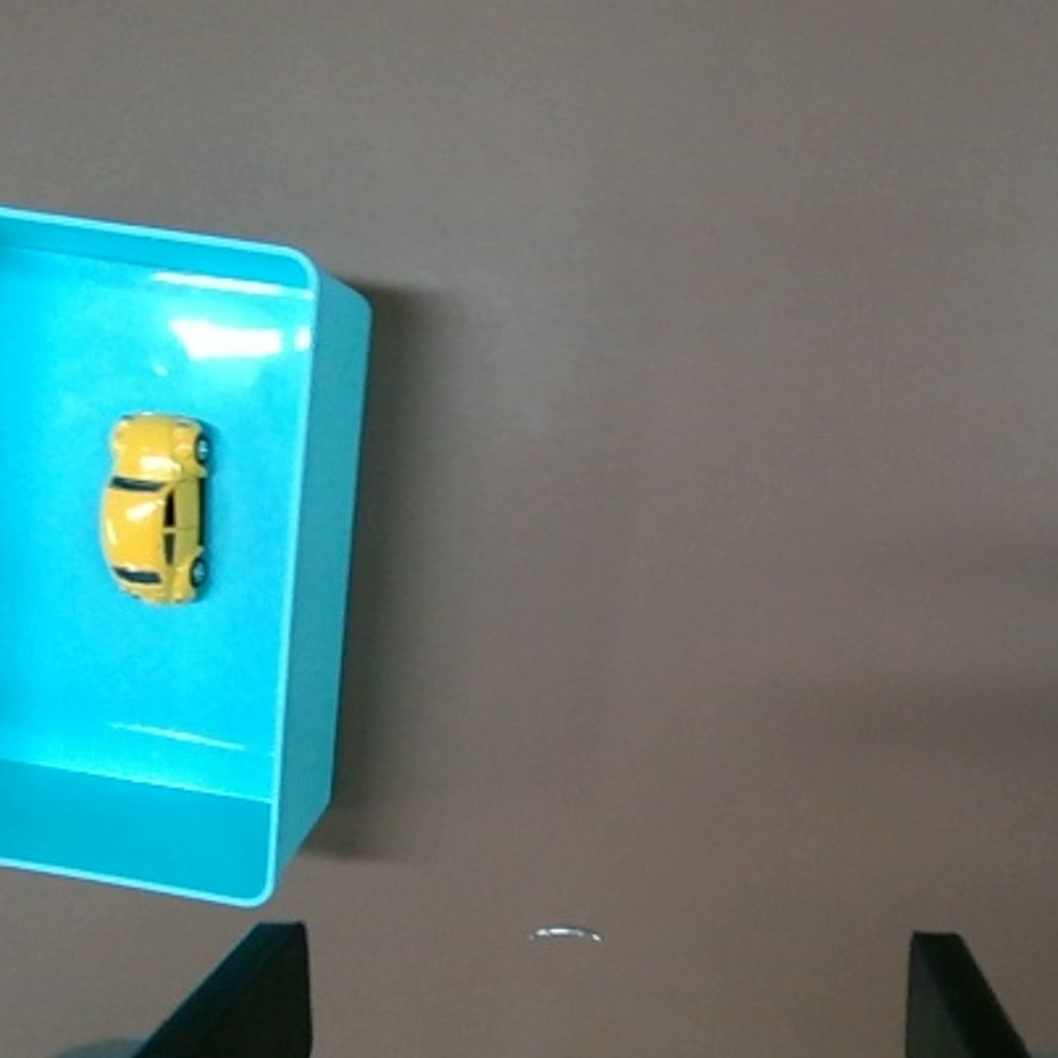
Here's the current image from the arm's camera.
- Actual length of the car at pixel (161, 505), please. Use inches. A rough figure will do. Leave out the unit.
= 4
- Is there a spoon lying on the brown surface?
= No, there is no spoon on the surface.
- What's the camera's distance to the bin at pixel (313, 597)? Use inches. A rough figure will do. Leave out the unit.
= 20
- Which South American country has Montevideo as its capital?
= Uruguay
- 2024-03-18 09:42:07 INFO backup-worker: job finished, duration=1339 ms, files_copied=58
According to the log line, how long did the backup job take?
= The backup job took 1339 ms.
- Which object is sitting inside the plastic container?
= A yellow toy car
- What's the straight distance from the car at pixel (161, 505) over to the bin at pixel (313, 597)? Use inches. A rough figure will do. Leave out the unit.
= 4
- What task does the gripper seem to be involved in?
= Putting a toy into or taking it out of a container
